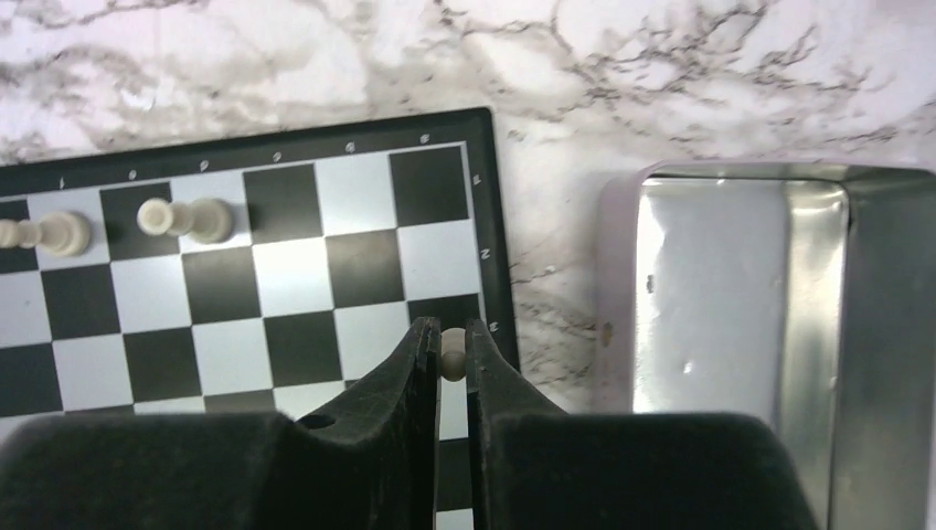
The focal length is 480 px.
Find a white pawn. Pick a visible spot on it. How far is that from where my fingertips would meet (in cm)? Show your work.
Where the fingertips would meet: pixel (453, 329), depth: about 14.9 cm
White pawn: pixel (200, 220), depth: about 19.1 cm
Forward = object depth - fingertip depth = 19.1 - 14.9 = 4.2 cm
Right of the fingertips: about -10.3 cm
Down from the fingertips: about -3.8 cm
Total distance = sqrt(forward^2 + right^2 + down^2) = sqrt(4.2^2 + (-10.3)^2 + (-3.8)^2) = 11.8 cm
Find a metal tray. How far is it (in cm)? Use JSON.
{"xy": [768, 256], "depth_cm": 22.1}
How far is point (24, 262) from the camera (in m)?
0.207
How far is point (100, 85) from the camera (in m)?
0.219
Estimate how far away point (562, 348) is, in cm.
22.6
